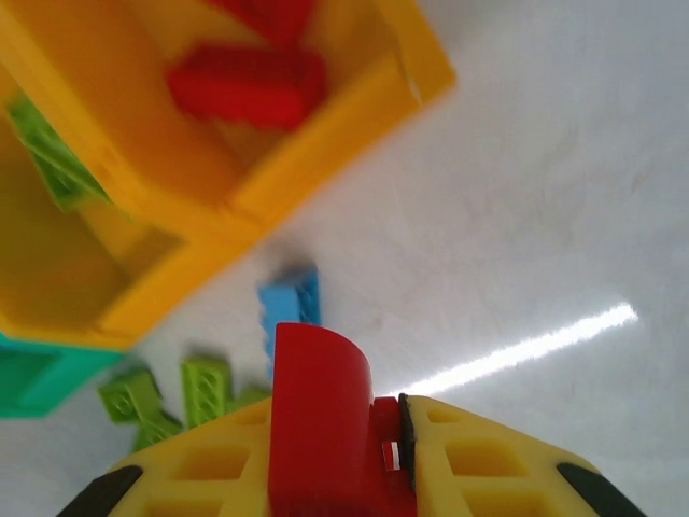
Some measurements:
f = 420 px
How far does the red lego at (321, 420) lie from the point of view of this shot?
6.7 cm
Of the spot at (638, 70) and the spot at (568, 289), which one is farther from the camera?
the spot at (568, 289)
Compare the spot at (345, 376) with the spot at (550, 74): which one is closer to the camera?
the spot at (345, 376)
